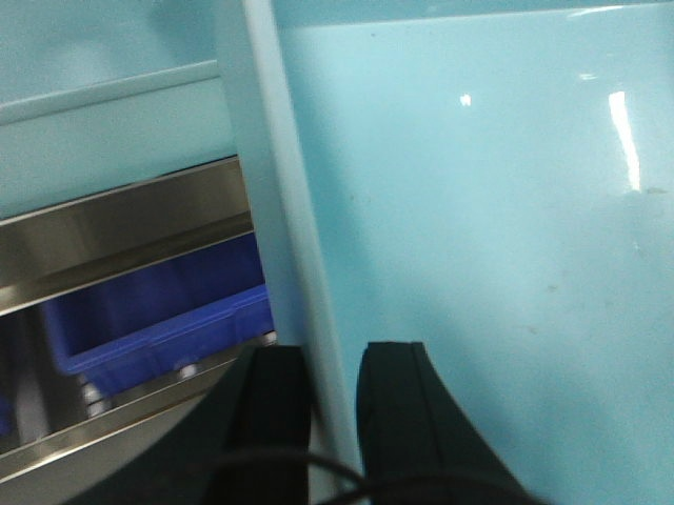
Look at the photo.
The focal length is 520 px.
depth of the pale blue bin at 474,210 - 0.196 metres
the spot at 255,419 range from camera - 0.086 metres
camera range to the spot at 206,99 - 0.302 metres
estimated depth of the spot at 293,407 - 0.089 metres
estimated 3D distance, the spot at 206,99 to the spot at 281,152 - 0.207 metres
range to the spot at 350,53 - 0.189 metres
